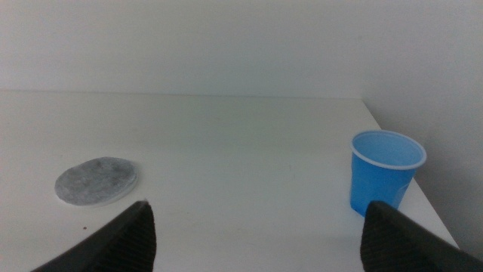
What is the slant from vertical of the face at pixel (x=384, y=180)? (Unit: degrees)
4
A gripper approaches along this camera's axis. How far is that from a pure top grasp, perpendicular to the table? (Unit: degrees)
61
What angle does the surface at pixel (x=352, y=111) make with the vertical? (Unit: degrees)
90
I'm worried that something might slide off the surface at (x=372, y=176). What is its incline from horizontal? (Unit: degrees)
84
